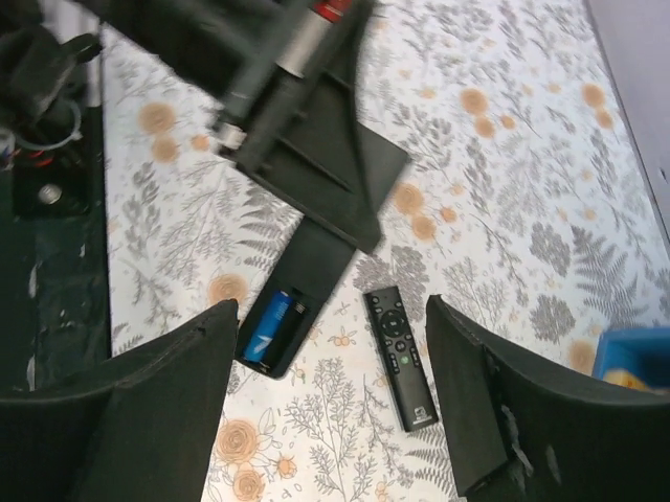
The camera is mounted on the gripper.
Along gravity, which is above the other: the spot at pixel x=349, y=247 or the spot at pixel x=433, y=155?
The spot at pixel x=349, y=247.
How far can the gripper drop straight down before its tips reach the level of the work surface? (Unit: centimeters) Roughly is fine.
29 cm.
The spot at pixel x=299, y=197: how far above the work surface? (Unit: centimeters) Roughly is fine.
25 cm.
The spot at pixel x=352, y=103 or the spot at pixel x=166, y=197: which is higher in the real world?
The spot at pixel x=352, y=103.
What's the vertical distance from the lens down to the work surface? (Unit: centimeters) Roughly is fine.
44 cm.
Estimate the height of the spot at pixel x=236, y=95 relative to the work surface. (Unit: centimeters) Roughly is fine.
28 cm.
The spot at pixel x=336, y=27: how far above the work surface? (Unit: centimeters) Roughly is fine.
29 cm.
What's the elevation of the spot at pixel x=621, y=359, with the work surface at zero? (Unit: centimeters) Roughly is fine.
2 cm.
